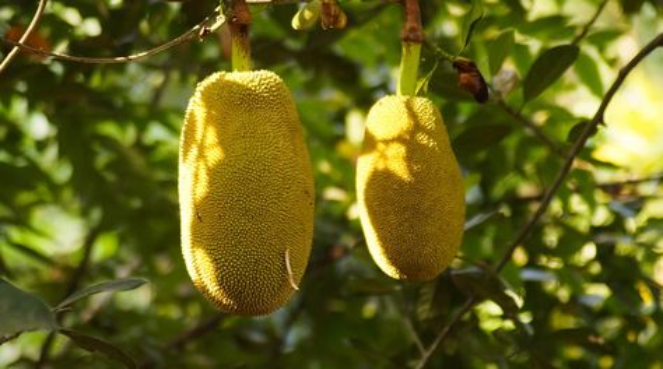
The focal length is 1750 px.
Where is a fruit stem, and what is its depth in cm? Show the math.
Location: (409, 69)
Endpoints: (406, 94), (411, 42)
Size in the image = √((411 - 406)² + (94 - 42)²) = 52 px
Actual size ≈ 6.6 cm
Depth = focal length · actual size / size in the image = 1750 · 6.6 / 52 = 222.1 cm
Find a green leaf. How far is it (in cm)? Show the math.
Location: (102, 288)
Endpoints: (55, 308), (146, 280)
Size in the image = √((146 - 55)² + (308 - 280)²) = 95 px
Actual size ≈ 11.1 cm
Depth = focal length · actual size / size in the image = 1750 · 11.1 / 95 = 204.5 cm
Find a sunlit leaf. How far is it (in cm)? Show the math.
Location: (549, 69)
Endpoints: (523, 94), (574, 45)
Size in the image = √((574 - 523)² + (94 - 45)²) = 71 px
Actual size ≈ 10.1 cm
Depth = focal length · actual size / size in the image = 1750 · 10.1 / 71 = 248.9 cm
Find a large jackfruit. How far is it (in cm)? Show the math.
Location: (244, 192)
Endpoints: (241, 71), (249, 312)
Size in the image = √((249 - 241)² + (312 - 71)²) = 241 px
Actual size ≈ 27.6 cm
Depth = focal length · actual size / size in the image = 1750 · 27.6 / 241 = 200.4 cm
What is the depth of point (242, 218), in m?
1.966
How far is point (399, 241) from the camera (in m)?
2.068
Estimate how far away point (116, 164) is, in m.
3.355
